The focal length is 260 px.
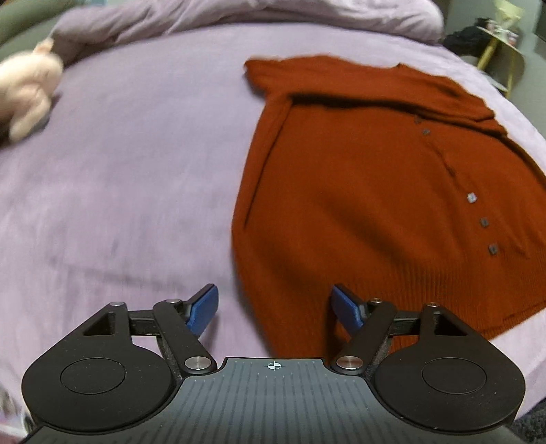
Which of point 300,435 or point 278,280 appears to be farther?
point 278,280

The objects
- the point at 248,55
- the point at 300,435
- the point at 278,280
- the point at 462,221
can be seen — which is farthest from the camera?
the point at 248,55

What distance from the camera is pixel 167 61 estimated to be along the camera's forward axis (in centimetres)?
44.9

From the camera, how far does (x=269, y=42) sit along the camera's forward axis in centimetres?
50.5

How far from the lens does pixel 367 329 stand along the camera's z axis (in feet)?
0.256

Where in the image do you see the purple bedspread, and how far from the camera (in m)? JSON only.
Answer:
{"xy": [118, 192], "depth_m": 0.217}

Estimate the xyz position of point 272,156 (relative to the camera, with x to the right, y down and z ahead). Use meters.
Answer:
(-0.001, -0.058, 0.224)

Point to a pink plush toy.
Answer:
[25,92]

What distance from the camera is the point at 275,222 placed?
185mm

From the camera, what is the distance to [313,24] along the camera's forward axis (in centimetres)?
66.1

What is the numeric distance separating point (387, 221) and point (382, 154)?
3.41 inches

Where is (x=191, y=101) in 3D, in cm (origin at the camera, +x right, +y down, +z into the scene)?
(-11.5, -17.1, 32.2)

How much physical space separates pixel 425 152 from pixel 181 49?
592mm

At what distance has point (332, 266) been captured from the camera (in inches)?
6.63

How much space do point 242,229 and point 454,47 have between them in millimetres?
2606

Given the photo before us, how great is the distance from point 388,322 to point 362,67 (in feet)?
1.549

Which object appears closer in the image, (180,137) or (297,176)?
(297,176)

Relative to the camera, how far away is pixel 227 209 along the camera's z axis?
20.7cm

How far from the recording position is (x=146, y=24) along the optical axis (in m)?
0.607

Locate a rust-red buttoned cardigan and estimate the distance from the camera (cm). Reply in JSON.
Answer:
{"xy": [358, 192], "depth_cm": 20.3}
